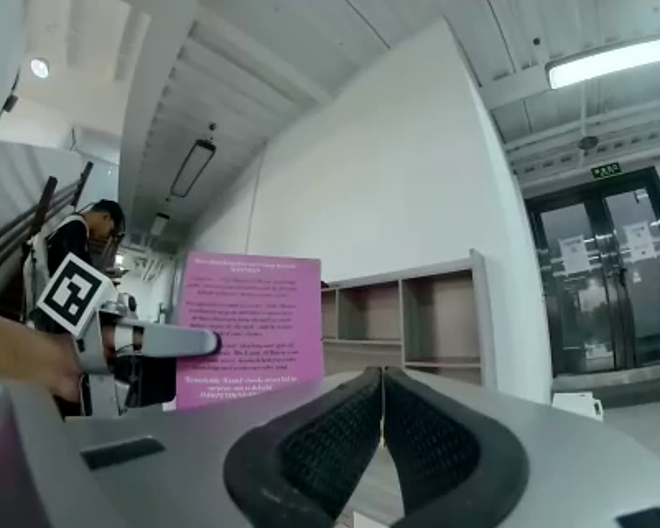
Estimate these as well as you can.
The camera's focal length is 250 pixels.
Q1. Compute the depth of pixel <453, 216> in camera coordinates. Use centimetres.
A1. It's about 82.3 cm away.

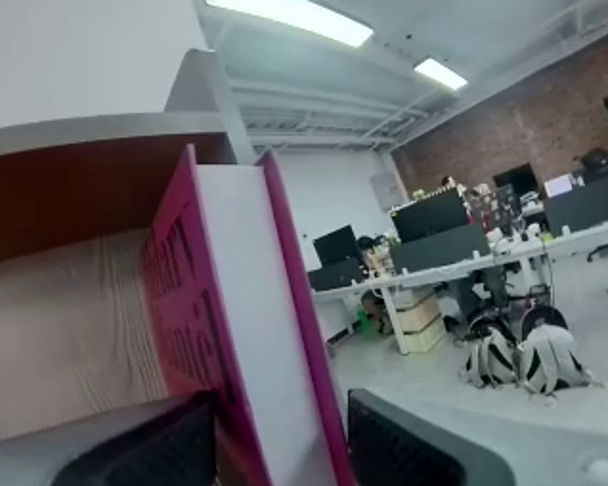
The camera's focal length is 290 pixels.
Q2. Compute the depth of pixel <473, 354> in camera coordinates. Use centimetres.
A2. It's about 167.1 cm away.

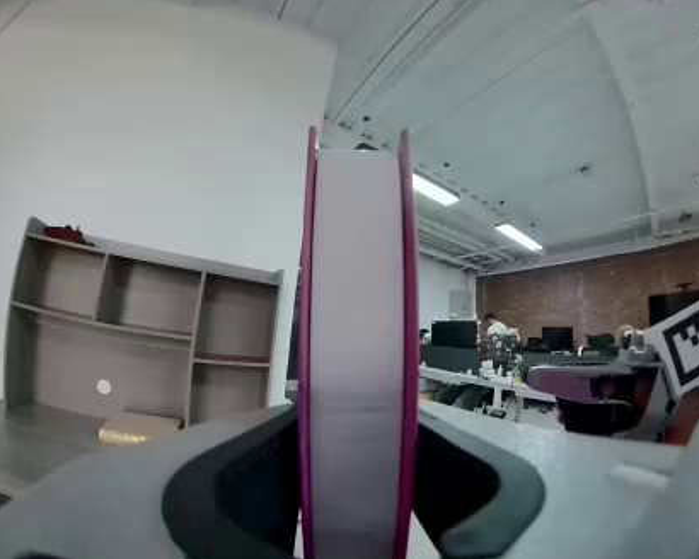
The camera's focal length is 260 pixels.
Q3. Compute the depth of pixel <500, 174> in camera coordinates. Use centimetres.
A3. It's about 255.2 cm away.

